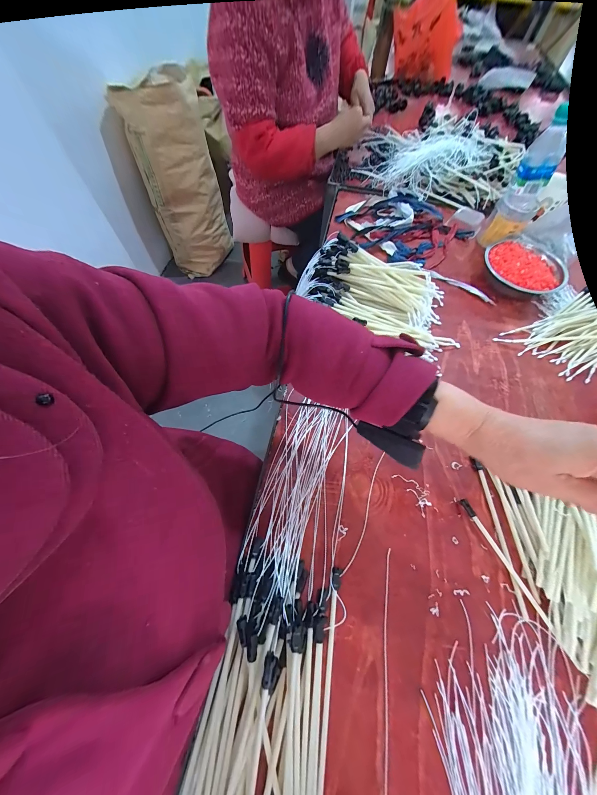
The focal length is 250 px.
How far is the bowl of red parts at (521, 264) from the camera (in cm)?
55.1
